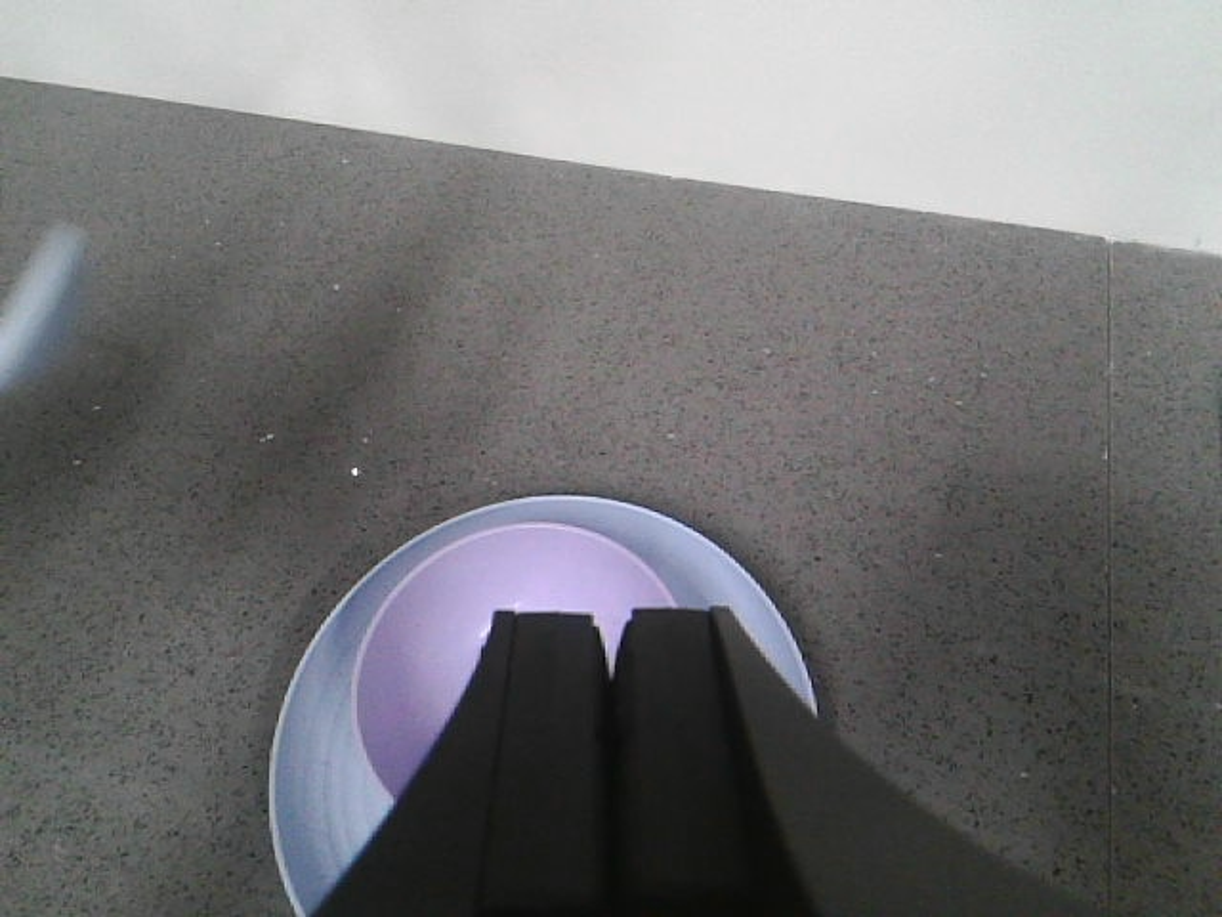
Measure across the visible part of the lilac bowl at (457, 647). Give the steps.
Real size ≈ 12.3 cm
Opposite edges: (355, 713), (619, 544)
Size in pixels = √((619 − 355)² + (713 − 544)²) = 313 px
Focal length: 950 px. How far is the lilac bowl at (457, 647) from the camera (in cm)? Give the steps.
Depth = focal length × real size / size in pixels = 950 × 12.3 / 313 = 37.3 cm
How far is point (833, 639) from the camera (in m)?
0.432
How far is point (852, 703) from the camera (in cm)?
41.4
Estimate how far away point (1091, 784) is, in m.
0.391
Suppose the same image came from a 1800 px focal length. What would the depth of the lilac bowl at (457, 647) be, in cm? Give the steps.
Depth = focal length × real size / size in pixels = 1800 × 12.3 / 313 = 70.7 cm
